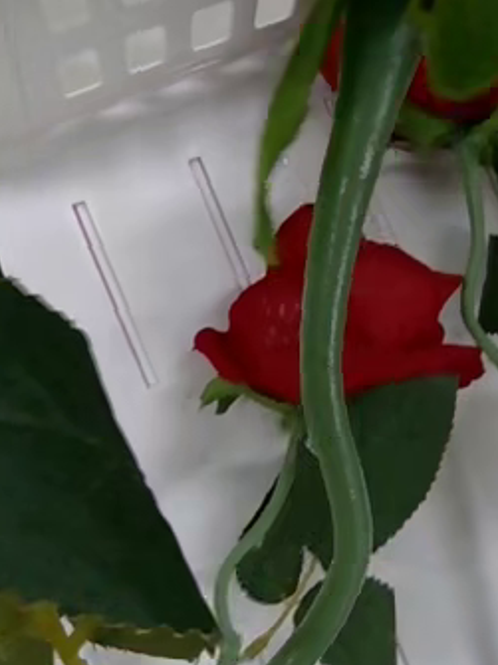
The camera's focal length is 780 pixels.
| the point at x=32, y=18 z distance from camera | 243 millimetres |
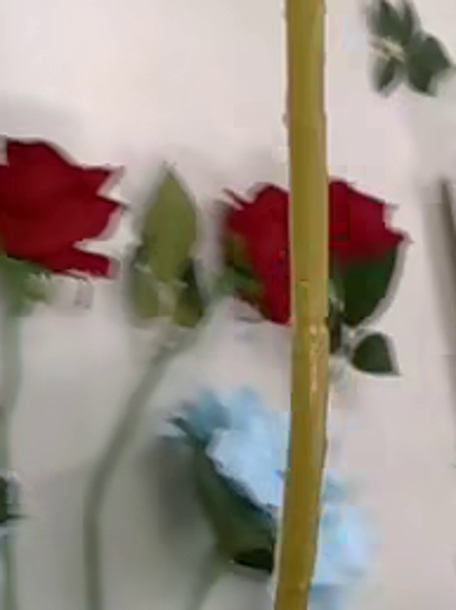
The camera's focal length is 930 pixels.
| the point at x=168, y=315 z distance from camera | 593 millimetres |
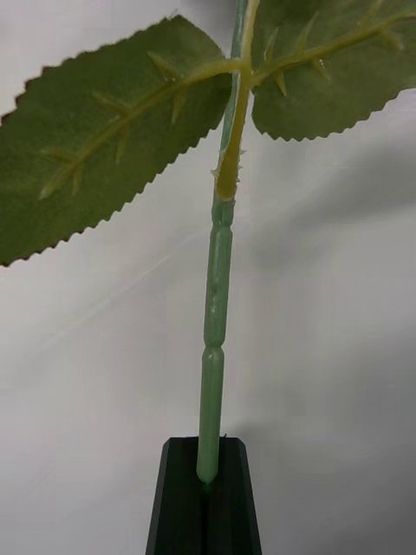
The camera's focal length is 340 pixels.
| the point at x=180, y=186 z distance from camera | 141 millimetres |
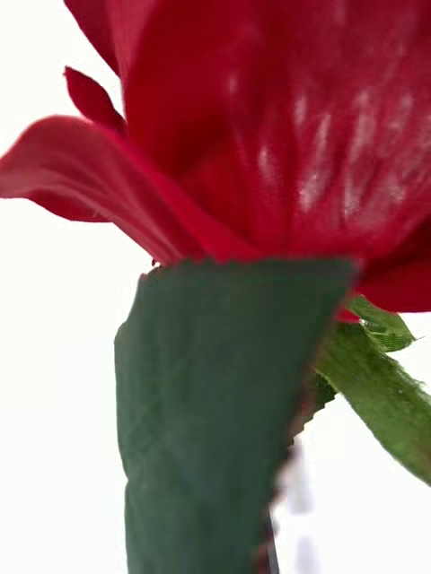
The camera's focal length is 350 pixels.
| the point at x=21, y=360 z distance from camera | 266 millimetres |
